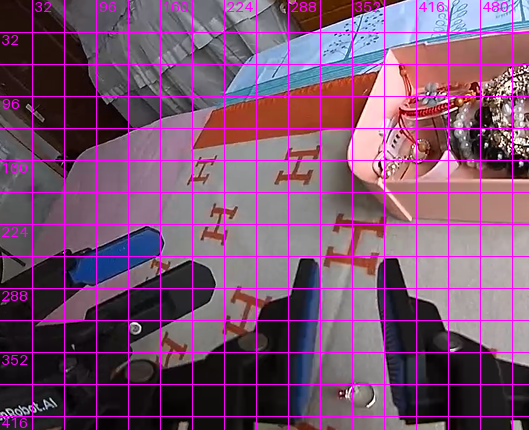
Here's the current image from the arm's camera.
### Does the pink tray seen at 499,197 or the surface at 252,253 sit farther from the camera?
The surface at 252,253.

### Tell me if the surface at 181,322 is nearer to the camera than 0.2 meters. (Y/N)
N.

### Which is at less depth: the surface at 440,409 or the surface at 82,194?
The surface at 440,409.

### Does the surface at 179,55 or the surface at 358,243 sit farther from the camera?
The surface at 179,55.

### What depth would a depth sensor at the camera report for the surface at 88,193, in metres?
Approximately 1.384 meters.

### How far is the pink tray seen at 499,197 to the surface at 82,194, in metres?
Approximately 1.559 meters.

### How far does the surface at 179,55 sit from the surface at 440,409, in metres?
Approximately 1.706 meters.

